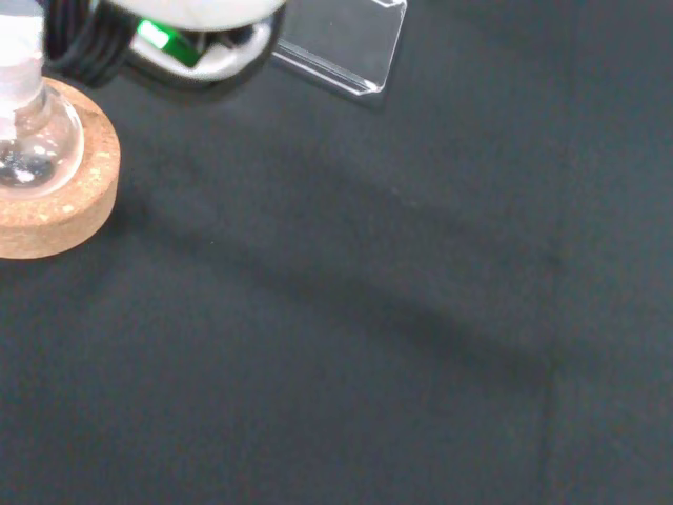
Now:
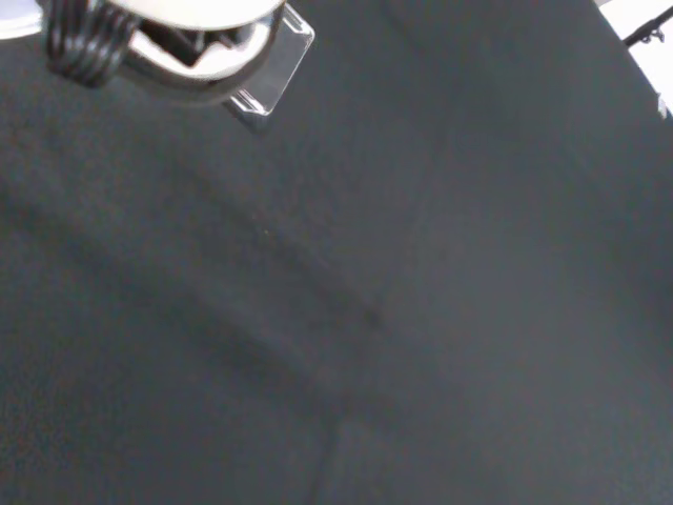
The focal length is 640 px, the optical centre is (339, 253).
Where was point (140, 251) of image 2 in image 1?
[297, 251]
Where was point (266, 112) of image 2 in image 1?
[379, 88]
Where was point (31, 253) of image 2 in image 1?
[200, 274]
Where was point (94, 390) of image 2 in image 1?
[291, 389]
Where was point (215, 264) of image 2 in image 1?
[371, 246]
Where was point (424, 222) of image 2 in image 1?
[579, 152]
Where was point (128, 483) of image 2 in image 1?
[349, 474]
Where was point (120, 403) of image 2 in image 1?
[319, 397]
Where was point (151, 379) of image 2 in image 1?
[342, 368]
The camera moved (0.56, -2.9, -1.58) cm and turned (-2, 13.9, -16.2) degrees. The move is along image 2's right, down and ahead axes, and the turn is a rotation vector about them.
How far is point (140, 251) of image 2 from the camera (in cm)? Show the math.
Same point in image 1: (297, 251)
Lens distortion: small
With the camera's turn undone = (297, 251) rotated by (2, -13.9, 16.2) degrees = (143, 193)
Shift in y = 193 - 251 = -58 px
Pixels from centre = 193 - 253 = -60 px
Depth = (focal length * move down - pixels from centre * move ahead) / shift = (640 * (-2.9) - (-60) * (-1.58)) / (-58) = (-1856 - 94.8) / (-58) = -1950.8 / (-58) = 33.6 cm
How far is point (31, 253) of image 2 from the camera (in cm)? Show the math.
Same point in image 1: (200, 274)
Lens distortion: small
With the camera's turn undone = (200, 274) rotated by (2, -13.9, 16.2) degrees = (30, 186)
Shift in y = 186 - 253 = -67 px
Pixels from centre = 186 - 253 = -67 px
Depth = (focal length * move down - pixels from centre * move ahead) / shift = (640 * (-2.9) - (-67) * (-1.58)) / (-67) = (-1856 - 105.86) / (-67) = -1961.86 / (-67) = 29.3 cm
